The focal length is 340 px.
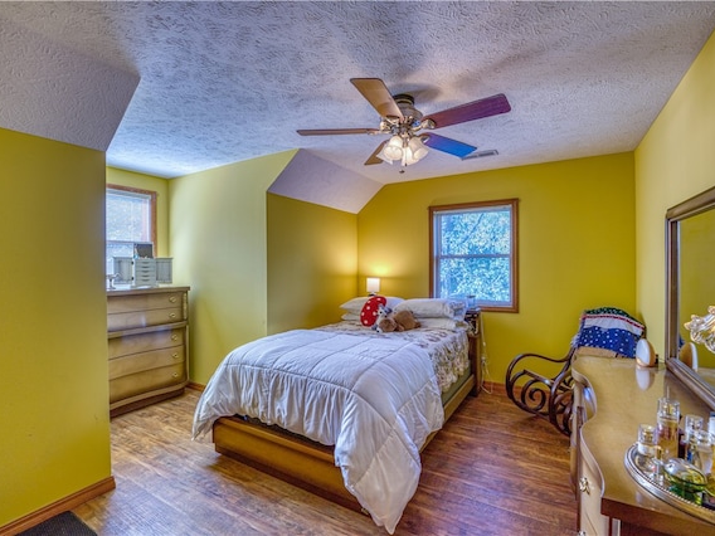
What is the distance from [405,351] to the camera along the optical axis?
2492mm

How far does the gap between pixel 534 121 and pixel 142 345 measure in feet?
13.8

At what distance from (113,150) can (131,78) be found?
166cm

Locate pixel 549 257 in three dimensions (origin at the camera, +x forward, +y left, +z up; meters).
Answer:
(3.61, -2.10, 0.12)

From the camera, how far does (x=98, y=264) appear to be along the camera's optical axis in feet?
7.31

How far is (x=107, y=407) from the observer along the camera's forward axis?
7.39 feet

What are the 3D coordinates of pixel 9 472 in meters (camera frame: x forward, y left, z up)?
(1.85, 1.85, -1.09)

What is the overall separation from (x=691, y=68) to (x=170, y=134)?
3.60m

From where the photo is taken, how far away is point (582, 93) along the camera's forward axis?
2137 millimetres

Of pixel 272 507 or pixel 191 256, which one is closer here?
pixel 272 507

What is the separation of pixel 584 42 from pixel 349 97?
1338 mm

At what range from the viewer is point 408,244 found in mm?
4484

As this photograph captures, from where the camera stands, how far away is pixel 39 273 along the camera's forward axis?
1.98 metres

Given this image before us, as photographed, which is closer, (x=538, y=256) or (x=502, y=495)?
(x=502, y=495)

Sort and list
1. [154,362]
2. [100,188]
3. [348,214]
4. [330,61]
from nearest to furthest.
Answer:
[330,61] < [100,188] < [154,362] < [348,214]

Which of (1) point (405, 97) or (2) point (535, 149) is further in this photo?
(2) point (535, 149)

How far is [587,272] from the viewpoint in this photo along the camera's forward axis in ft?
11.2

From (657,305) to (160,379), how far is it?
15.1 feet

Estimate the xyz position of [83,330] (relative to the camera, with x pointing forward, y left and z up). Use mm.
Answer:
(2156, 1706, -389)

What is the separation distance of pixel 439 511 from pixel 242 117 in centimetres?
298

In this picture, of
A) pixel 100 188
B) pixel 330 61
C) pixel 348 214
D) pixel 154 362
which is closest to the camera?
pixel 330 61

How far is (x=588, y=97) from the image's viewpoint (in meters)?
2.18

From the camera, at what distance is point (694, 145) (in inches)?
68.4
